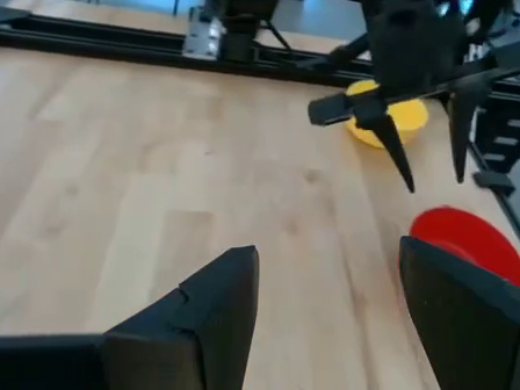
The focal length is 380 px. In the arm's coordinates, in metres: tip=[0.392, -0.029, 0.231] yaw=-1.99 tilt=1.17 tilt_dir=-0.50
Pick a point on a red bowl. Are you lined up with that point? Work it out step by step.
Red bowl: pixel (446, 226)
Going straight down, the gripper lands: below the image
Gap right in the image: about 0.203 m
Gap up in the image: about 0.207 m
Image right, in the arm's axes = (cos(yaw), sin(yaw)) = (cos(-1.99), sin(-1.99)) = (-0.407, -0.913)
Image up, in the arm's axes = (-sin(yaw), cos(yaw)) = (0.913, -0.407)
Move = gap right * image right + gap up * image up = 0.203 * (-0.407, -0.913) + 0.207 * (0.913, -0.407) = (0.106, -0.270) m
Target = tip + move = (0.392, -0.029) + (0.106, -0.270) = (0.498, -0.299) m
Length of the move = sqrt(0.106^2 + (-0.270)^2) = 0.290 m
Lined up (within 0.02 m)? 0.290 >= 0.02, so no
